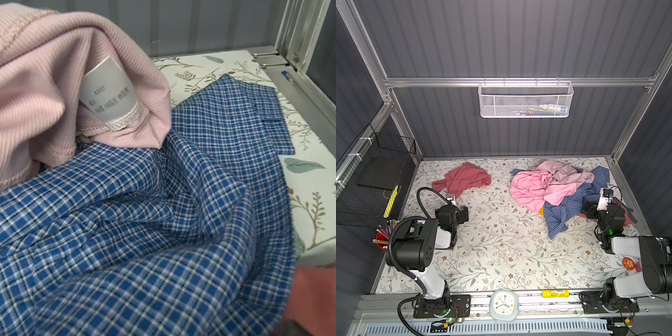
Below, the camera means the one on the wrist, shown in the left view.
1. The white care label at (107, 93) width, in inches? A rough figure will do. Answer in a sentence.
Side to side, the width of the white care label at (107, 93) is about 1 inch.
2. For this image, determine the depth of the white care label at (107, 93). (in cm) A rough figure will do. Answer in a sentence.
The distance between the lens and the white care label at (107, 93) is 17 centimeters.
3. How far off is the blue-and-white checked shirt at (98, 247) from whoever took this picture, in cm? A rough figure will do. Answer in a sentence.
The blue-and-white checked shirt at (98, 247) has a depth from the camera of 16 centimeters.
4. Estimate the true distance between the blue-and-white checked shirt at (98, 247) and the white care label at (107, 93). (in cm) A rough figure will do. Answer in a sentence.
The straight-line distance between the blue-and-white checked shirt at (98, 247) and the white care label at (107, 93) is 8 centimeters.
